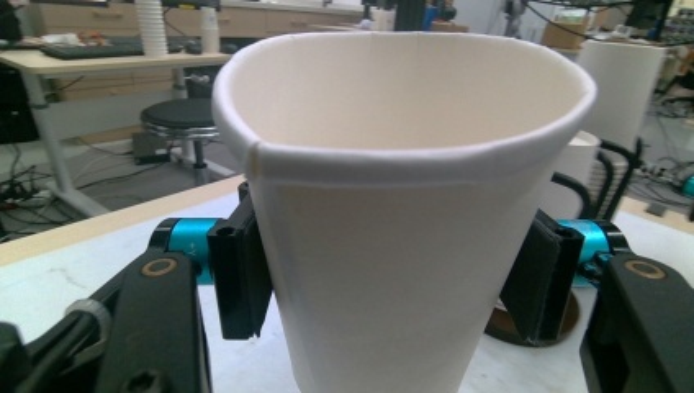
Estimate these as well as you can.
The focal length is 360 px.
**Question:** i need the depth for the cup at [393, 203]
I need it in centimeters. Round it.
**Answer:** 5 cm.

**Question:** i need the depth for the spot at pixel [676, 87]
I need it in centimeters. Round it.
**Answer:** The camera is 378 cm from the spot at pixel [676, 87].

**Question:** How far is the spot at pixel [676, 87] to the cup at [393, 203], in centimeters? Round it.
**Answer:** I get 526 cm.

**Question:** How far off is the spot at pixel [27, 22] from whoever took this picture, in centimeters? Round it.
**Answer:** 176 cm from the camera.

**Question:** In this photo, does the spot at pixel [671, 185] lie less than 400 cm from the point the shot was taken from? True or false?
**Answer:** true

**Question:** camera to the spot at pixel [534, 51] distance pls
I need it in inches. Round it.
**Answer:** About 3 in from the camera.

